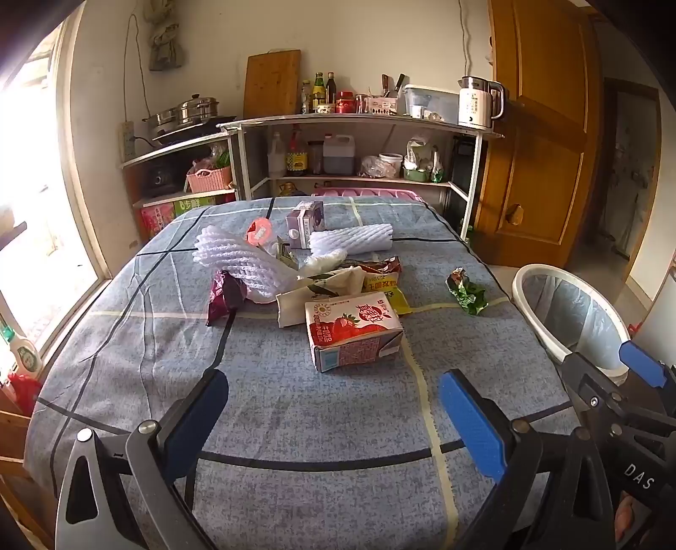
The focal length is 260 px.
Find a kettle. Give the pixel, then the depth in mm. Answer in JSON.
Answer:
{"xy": [477, 101], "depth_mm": 691}

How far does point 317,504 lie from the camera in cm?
12.2

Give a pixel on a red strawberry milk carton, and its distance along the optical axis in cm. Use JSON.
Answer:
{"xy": [352, 332], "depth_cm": 19.9}

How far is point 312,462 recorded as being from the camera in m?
0.146

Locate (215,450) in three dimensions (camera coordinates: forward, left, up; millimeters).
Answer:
(147, 85, -109)

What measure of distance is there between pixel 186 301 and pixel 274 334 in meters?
0.133

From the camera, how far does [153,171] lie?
103.6 centimetres

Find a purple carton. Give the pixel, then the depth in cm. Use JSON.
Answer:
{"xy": [305, 222], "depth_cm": 34.7}

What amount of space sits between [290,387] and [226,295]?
109mm

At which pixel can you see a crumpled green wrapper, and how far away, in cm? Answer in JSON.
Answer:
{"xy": [467, 290], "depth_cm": 26.2}

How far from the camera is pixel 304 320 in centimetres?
24.5

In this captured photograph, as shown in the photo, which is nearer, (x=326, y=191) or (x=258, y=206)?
(x=258, y=206)

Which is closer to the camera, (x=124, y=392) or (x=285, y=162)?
(x=124, y=392)

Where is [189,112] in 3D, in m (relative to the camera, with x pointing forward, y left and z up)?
(0.884, 0.716, 0.901)

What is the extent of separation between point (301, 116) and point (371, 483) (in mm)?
1068

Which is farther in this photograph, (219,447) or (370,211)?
(370,211)

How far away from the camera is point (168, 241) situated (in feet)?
1.366

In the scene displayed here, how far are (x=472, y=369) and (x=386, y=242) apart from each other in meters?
0.204

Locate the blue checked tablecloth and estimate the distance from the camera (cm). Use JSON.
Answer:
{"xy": [295, 414], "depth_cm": 17.2}

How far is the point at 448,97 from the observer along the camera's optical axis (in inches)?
34.93

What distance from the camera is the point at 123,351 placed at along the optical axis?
0.208 meters

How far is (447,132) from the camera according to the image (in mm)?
1153
